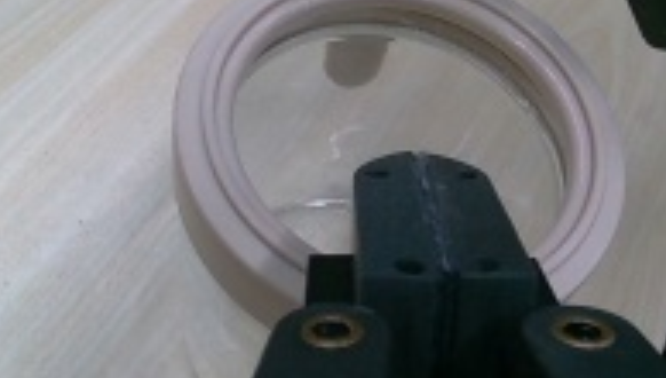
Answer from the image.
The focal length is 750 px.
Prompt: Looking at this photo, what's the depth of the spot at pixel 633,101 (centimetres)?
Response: 27.0 centimetres

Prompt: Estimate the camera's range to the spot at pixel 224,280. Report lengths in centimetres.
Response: 10.9 centimetres

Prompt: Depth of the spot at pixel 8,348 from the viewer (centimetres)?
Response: 19.1 centimetres

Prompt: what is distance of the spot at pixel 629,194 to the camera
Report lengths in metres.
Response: 0.247 metres

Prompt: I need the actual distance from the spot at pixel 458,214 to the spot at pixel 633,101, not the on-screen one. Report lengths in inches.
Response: 7.9 inches

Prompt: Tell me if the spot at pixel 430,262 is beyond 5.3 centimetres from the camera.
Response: Yes

